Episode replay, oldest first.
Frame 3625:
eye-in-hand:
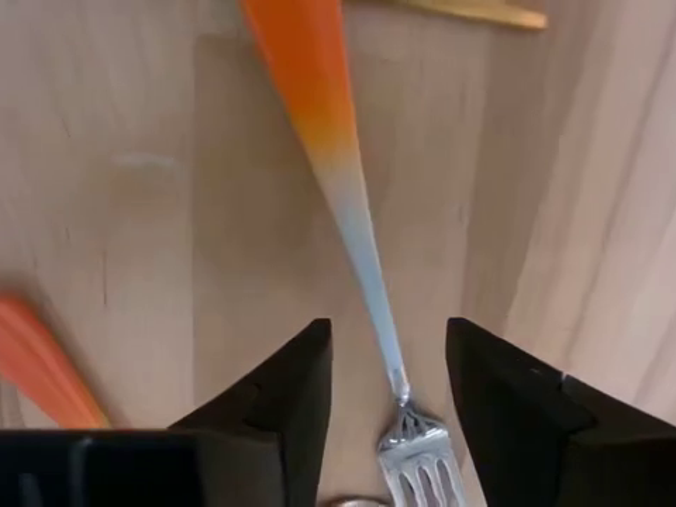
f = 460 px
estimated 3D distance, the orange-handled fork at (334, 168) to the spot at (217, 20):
4.0 cm.
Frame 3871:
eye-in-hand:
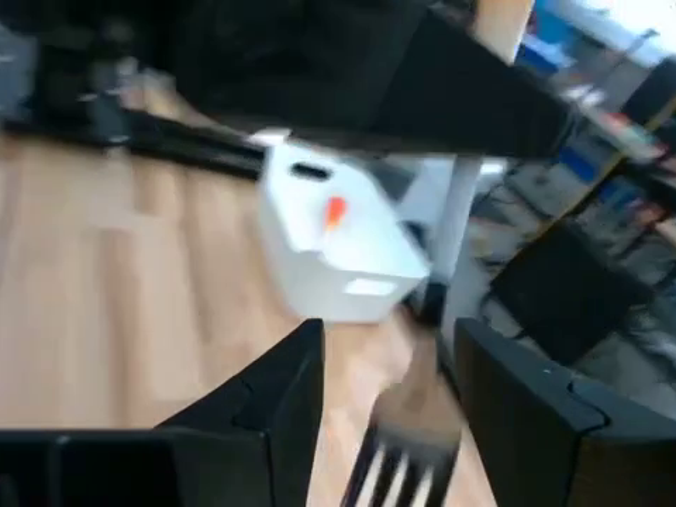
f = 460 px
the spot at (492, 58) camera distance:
8.7 cm.
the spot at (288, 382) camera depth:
7.1 cm.
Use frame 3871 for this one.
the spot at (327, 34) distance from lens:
9.6 cm.
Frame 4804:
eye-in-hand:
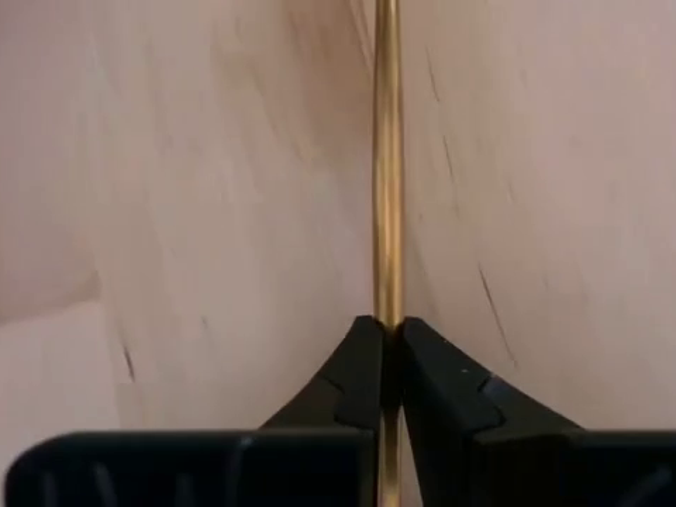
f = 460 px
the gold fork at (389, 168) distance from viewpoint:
12.3 cm.
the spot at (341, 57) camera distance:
13.7 cm.
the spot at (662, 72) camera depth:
12.3 cm.
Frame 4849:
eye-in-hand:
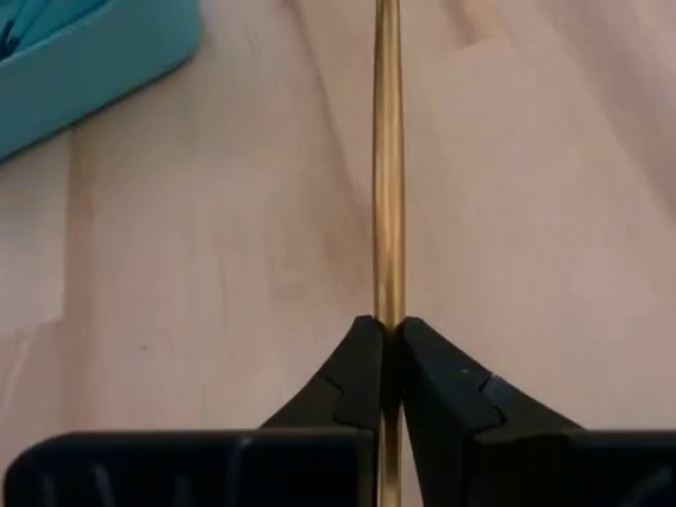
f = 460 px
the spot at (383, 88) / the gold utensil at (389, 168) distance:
2.0 cm.
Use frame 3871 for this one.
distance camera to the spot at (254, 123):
10.1 cm.
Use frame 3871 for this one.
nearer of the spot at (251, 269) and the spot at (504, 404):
The spot at (504, 404).
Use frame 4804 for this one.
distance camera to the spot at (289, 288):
12.7 cm.
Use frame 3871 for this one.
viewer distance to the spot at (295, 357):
8.1 cm.
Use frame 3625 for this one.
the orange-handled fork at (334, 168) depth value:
11.0 cm.
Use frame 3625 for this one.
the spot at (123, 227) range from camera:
10.8 cm.
